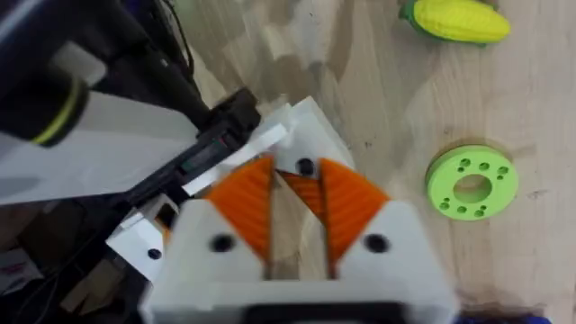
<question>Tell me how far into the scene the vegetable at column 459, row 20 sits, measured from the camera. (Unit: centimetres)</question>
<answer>The camera is 27.1cm from the vegetable at column 459, row 20.</answer>
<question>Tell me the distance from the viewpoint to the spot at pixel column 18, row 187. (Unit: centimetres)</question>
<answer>Depth: 12.5cm.</answer>
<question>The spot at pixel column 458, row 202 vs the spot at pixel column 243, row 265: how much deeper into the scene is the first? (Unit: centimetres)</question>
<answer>Something like 25.7cm.</answer>
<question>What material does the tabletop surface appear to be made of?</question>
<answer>Light-coloured wood</answer>
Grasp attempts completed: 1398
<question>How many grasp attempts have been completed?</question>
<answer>A total of 1398 grasp attempts have been completed.</answer>
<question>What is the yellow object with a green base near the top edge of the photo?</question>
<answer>It appears to be a toy ear of corn.</answer>
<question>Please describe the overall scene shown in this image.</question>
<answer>The image shows a light work surface viewed from above, with a white and orange gripper in the foreground. A flat green ring with small holes and a yellow and green corn-shaped item lie on the right. Black and white mechanical equipment occupies the left side.</answer>
